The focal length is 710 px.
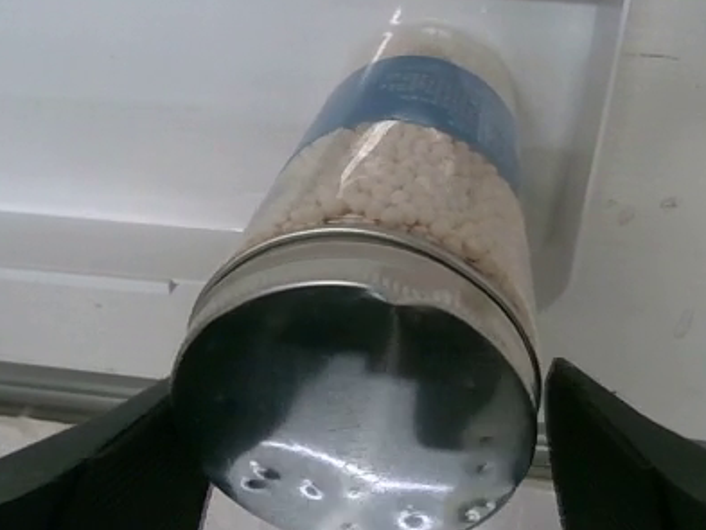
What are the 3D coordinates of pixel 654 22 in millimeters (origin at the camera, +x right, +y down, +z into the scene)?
(93, -75, 211)

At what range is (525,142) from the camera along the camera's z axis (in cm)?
23.4

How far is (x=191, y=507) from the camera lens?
129mm

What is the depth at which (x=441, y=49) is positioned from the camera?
0.208 meters

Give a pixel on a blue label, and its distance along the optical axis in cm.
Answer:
(419, 96), 15.8 cm

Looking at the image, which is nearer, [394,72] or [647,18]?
[394,72]

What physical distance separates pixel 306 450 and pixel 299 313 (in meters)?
0.025

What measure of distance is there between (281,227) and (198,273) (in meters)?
0.145

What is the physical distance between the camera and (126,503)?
10.2 centimetres

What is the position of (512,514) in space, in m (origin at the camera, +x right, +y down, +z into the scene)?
(0.075, 0.117, 0.319)

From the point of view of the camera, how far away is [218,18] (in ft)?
0.758

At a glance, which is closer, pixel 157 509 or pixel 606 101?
pixel 157 509

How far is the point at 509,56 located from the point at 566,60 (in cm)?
1.8

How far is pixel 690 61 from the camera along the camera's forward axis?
214mm

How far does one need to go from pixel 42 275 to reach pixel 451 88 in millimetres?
159

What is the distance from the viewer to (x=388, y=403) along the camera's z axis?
0.331 feet

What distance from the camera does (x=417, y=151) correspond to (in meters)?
0.132

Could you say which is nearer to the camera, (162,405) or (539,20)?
(162,405)
